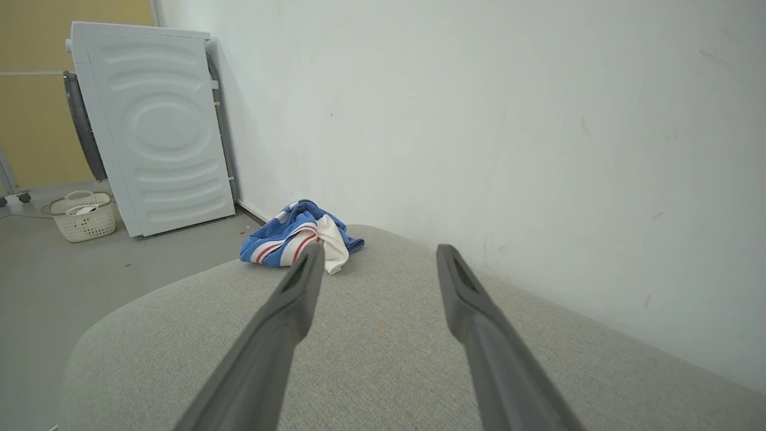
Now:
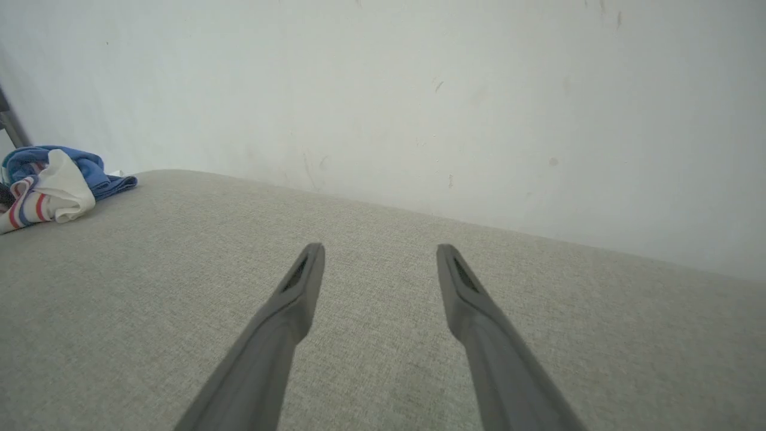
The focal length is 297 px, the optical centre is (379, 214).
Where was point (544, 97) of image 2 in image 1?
out of view
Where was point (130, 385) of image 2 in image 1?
out of view
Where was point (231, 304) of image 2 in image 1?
hidden
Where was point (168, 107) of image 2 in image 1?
[366, 169]
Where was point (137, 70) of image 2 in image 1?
[350, 138]
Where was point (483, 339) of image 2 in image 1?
on the gripper
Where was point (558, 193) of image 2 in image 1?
out of view
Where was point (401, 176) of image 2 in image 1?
[588, 282]
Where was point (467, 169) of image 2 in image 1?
[671, 295]
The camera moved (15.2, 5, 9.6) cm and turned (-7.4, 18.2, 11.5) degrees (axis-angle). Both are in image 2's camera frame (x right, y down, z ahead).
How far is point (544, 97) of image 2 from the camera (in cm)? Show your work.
Same point in image 1: out of view, so can't triangulate
Estimated depth: about 33.9 cm
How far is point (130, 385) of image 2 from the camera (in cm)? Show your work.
Same point in image 1: out of view, so can't triangulate
Estimated depth: about 15.3 cm
